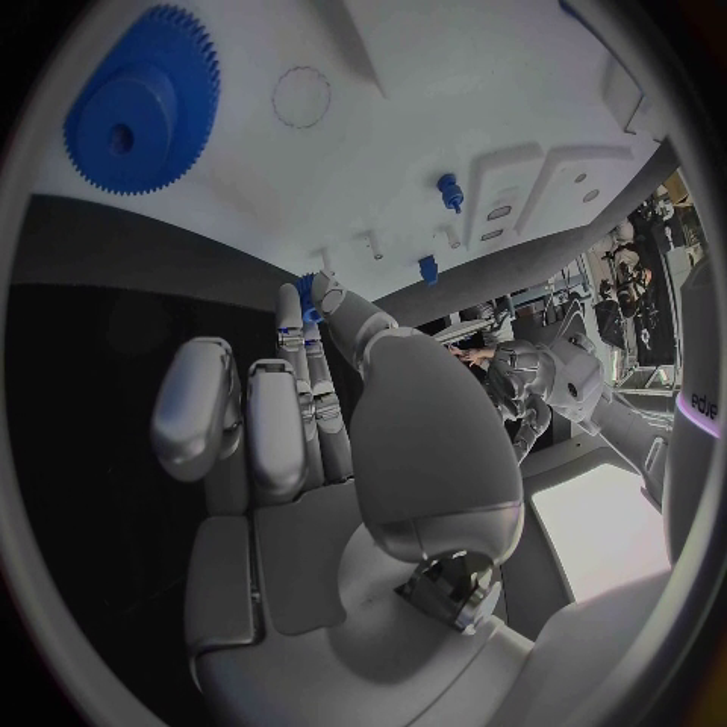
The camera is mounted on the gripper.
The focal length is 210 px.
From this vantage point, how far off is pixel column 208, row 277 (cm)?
14.0 cm
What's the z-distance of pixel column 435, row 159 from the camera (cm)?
9.3 cm
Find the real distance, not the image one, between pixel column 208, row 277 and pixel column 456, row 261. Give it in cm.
27.8 cm
